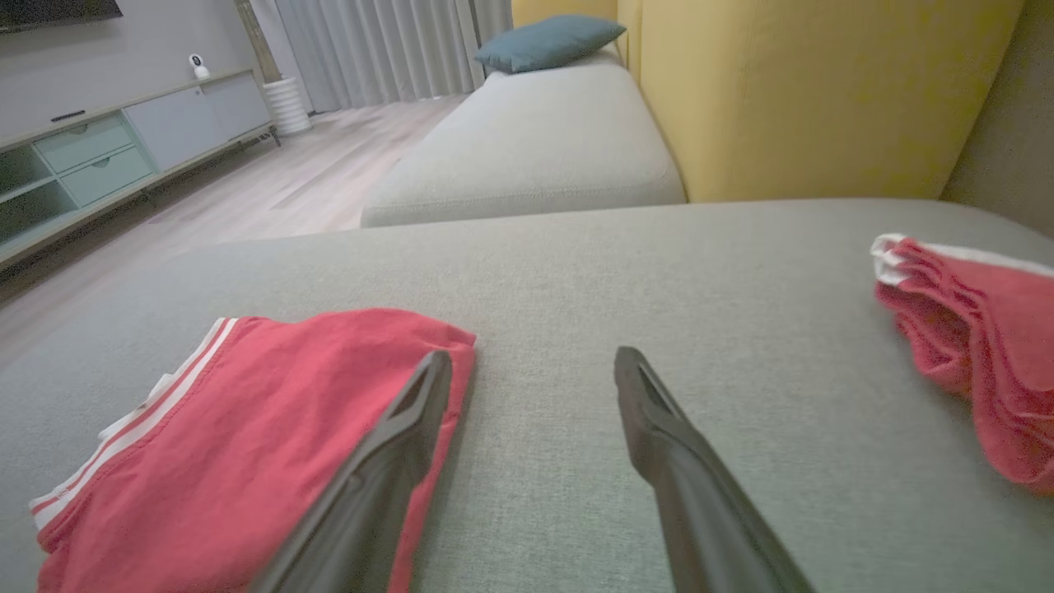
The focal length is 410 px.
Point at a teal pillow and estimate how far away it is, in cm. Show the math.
Location: (547, 44)
Opposite edges: (483, 64), (615, 23)
Size in pixels = √((615 - 483)² + (64 - 23)²) = 138 px
True size ≈ 52.8 cm
Distance = focal length · true size / size in pixels = 410 · 52.8 / 138 = 156.9 cm
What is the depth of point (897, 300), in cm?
24.0
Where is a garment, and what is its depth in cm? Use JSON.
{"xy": [170, 517], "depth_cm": 19.5}
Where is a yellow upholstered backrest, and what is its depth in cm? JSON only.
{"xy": [813, 95], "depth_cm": 45.2}
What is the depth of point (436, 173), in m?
0.70
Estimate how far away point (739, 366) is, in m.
0.25
